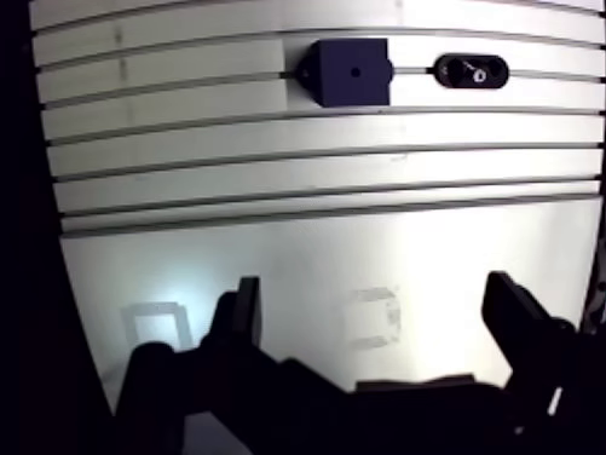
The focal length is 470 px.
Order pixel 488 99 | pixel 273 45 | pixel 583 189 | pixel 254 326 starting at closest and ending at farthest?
1. pixel 254 326
2. pixel 273 45
3. pixel 488 99
4. pixel 583 189

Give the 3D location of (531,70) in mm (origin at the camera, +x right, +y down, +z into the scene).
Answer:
(314, -215, 555)

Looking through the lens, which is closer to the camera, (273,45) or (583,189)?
(273,45)

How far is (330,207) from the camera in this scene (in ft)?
1.96

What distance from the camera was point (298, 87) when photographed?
1.780ft

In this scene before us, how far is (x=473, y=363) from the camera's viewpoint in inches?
26.86

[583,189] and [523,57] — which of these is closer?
[523,57]

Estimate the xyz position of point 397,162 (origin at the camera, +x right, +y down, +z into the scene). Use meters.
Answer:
(0.120, -0.083, 0.582)

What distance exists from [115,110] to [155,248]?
7.31 inches

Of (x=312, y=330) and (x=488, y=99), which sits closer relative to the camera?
(x=488, y=99)

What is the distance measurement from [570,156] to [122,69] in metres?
0.62

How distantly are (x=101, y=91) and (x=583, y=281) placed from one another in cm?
76.1

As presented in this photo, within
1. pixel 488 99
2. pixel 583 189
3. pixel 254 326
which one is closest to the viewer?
pixel 254 326

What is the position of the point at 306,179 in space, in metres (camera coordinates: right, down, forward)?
(0.005, -0.060, 0.582)

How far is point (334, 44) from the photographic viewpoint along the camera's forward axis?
46.3 centimetres

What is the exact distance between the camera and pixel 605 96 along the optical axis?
57.2 cm

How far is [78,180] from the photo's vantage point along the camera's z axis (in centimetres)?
56.0

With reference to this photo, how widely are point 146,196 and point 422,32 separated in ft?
1.34

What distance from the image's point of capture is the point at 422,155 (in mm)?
581

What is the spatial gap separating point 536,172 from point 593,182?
0.375 feet

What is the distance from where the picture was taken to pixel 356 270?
615 millimetres

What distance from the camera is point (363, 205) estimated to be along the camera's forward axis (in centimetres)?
59.9

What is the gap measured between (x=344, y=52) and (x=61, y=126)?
1.202 ft
